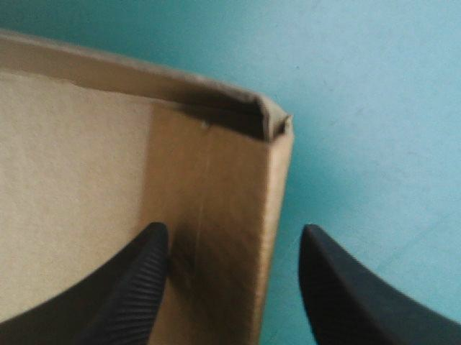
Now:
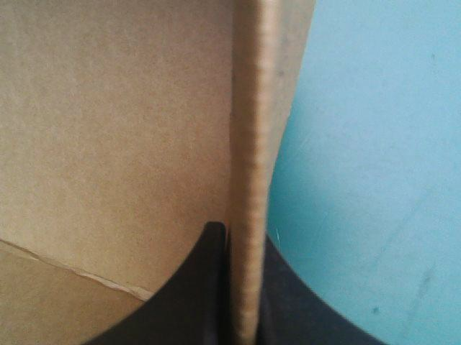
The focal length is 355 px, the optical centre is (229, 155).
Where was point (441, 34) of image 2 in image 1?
out of view
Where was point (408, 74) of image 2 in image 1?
[433, 58]
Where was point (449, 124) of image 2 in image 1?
out of view
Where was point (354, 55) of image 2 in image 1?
[367, 21]
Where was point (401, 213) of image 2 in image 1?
[385, 238]
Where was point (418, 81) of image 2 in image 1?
[444, 70]
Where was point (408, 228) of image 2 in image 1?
[389, 257]
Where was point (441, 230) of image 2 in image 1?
[430, 265]
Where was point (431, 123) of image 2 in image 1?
[448, 131]
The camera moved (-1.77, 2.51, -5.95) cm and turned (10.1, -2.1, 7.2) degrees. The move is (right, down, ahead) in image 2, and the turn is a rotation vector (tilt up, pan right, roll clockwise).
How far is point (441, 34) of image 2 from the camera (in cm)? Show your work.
Match in image 1: out of view, so can't triangulate
Depth ≈ 23.2 cm
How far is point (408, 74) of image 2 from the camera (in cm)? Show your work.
Match in image 1: (433, 58)
Lens distortion: small
Corrected for the turn = (433, 58) rotated by (-10.1, 2.1, -7.2) degrees = (433, 96)
Shift in x = 433 - 408 = 25 px
Pixels from centre = 433 - 229 = 204 px
Depth = (focal length · move right - pixels from centre · move ahead) / shift = (355 · (-1.77) - 204 · (-5.95)) / 25 = (-628.35 - (-1213.8)) / 25 = 585.45 / 25 = 23.4 cm
